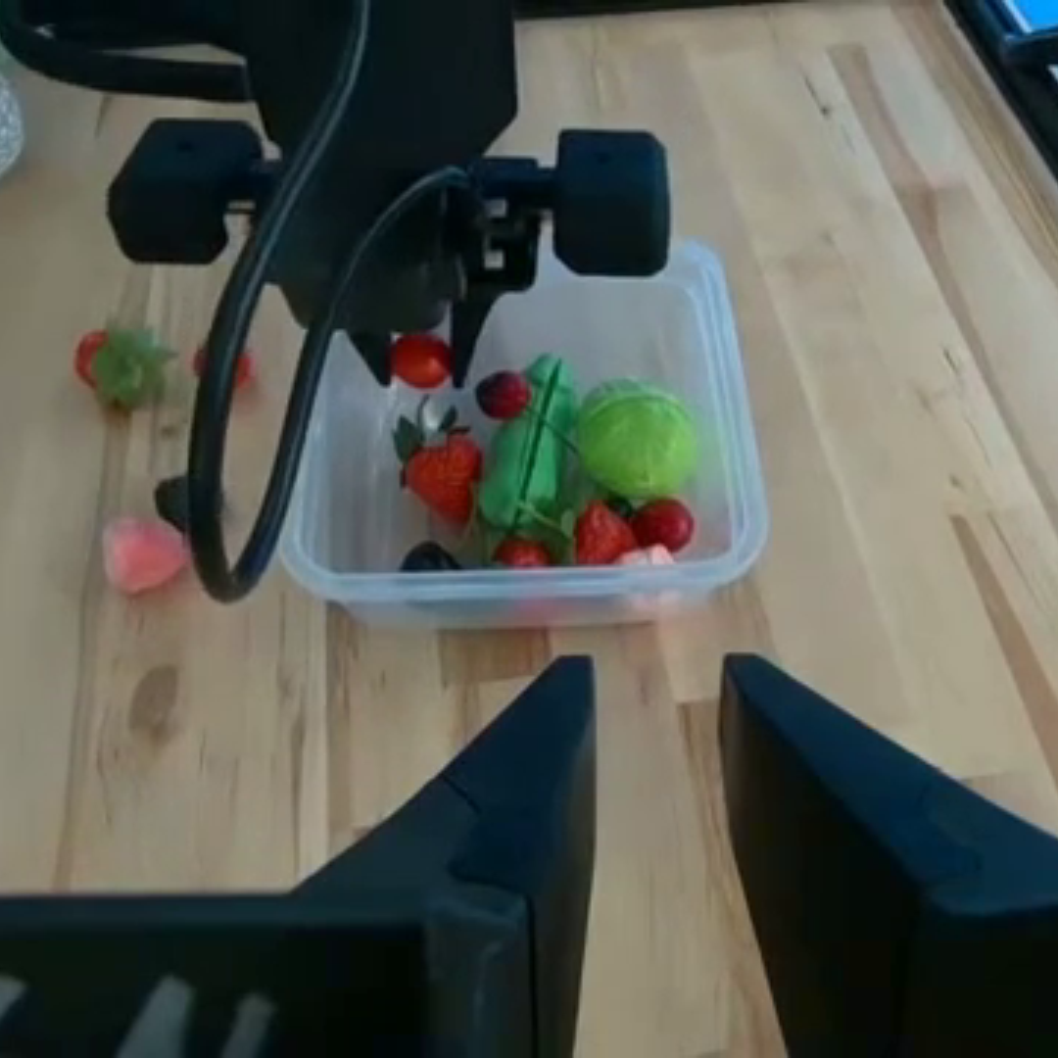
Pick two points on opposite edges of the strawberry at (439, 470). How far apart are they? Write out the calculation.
Physical span ≈ 3.3 cm
Edges: (401, 475), (480, 465)
Apparent span = √((480 - 401)² + (475 - 465)²) = 80 px
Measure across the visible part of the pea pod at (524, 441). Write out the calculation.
Physical span ≈ 2.9 cm
Edges: (497, 434), (565, 453)
Apparent span = √((565 - 497)² + (453 - 434)²) = 71 px
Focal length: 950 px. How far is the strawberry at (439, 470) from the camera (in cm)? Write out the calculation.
Distance from the camera = focal length × physical span / apparent span = 950 × 3.3 / 80 = 39.2 cm
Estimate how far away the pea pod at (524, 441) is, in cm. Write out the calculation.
Distance from the camera = focal length × physical span / apparent span = 950 × 2.9 / 71 = 38.8 cm
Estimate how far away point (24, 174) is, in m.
0.524
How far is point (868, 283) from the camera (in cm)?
48.8
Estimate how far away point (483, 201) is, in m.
0.275
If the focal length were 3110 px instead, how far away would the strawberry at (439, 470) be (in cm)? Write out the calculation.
Distance from the camera = focal length × physical span / apparent span = 3110 × 3.3 / 80 = 128.3 cm
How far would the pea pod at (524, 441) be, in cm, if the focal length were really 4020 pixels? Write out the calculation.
Distance from the camera = focal length × physical span / apparent span = 4020 × 2.9 / 71 = 164.2 cm
